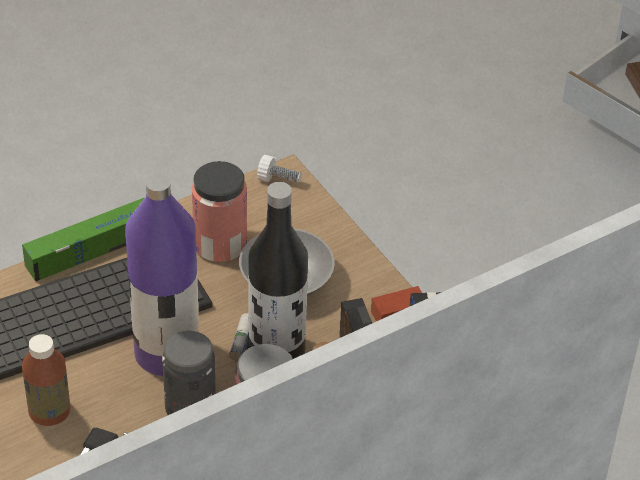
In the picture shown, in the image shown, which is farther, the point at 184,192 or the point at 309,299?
the point at 184,192

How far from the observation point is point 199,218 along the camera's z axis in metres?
2.401

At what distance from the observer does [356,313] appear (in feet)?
7.471

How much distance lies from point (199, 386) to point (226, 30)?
1952 mm

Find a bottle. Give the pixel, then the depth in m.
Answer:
(278, 278), 2.181 m

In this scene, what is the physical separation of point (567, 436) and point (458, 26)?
2.140m

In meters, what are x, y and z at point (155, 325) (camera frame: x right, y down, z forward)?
(-0.212, 0.110, 2.233)

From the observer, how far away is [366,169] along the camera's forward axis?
145.56 inches

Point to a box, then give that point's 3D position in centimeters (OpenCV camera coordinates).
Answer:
(78, 242), at (-33.6, 0.3, 241.3)

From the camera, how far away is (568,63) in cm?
396.8

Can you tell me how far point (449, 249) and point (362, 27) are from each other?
741 millimetres

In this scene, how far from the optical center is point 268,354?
7.233 ft

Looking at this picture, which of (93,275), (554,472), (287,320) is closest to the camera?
(554,472)

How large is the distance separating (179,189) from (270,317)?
143.7 cm

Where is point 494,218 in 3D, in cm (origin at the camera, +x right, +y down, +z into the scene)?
(36.3, -4.5, 360.2)

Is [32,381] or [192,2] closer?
[32,381]

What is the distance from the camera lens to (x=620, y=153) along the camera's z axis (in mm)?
3756

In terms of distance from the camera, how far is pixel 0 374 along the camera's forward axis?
2.281m

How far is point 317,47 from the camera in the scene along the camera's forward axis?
3.984 m
